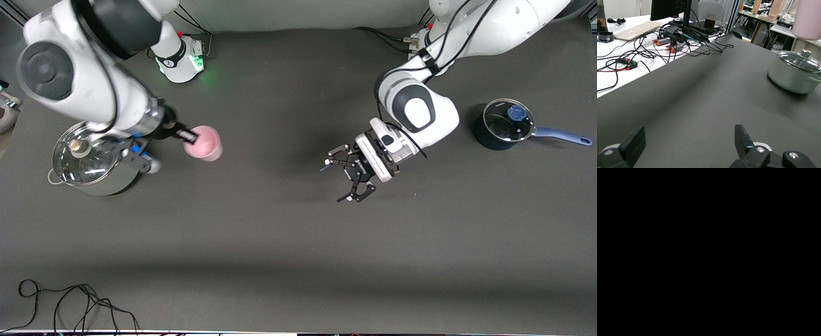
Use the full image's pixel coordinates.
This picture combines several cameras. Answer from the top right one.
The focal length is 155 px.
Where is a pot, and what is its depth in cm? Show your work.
Position in the image: (796, 73)
Endpoints: (786, 89), (809, 51)
Span in the image = √((809 - 786)² + (89 - 51)²) = 44 px
Real span ≈ 21.3 cm
Distance from the camera = focal length × real span / span in the image = 155 × 21.3 / 44 = 75.0 cm
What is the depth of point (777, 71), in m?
0.777
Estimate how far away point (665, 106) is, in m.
0.532
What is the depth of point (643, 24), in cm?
112.0
